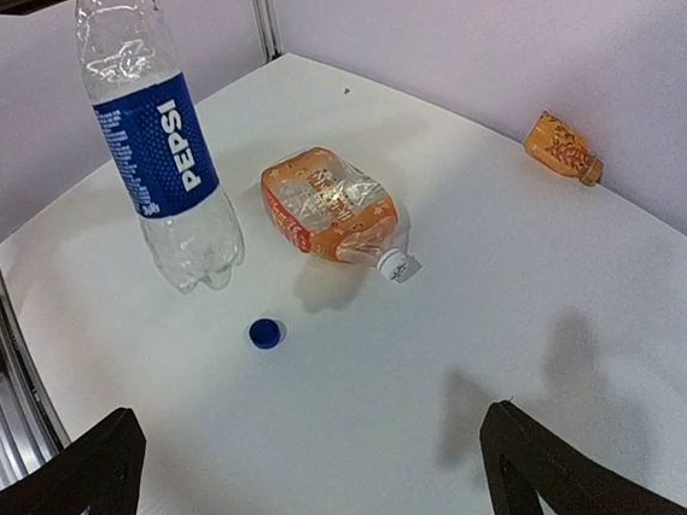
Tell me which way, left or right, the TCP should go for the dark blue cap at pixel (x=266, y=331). Left.
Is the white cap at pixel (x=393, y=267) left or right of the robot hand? Right.
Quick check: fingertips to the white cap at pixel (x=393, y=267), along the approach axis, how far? Approx. 28.6 cm.
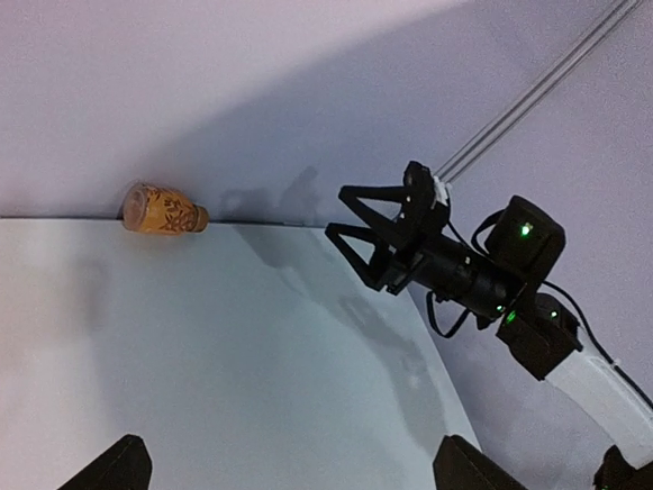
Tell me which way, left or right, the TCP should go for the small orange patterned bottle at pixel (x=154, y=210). Left.
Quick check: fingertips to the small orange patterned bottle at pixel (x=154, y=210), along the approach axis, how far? Approx. 38.3 cm.
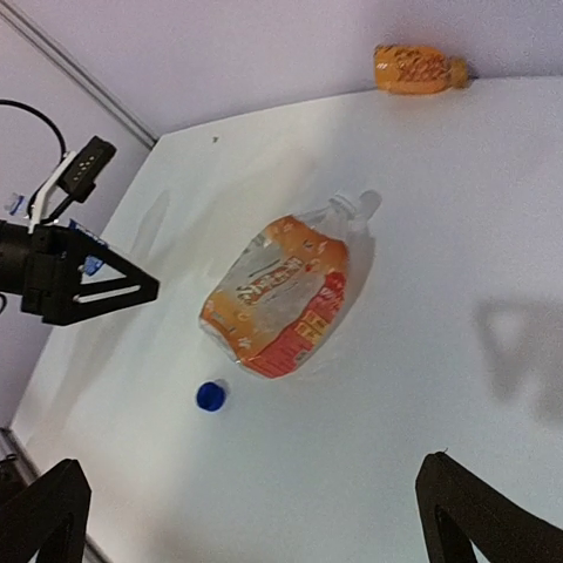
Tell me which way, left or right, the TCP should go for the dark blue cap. Left.
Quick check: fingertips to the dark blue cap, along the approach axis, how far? Approx. 25.9 cm.
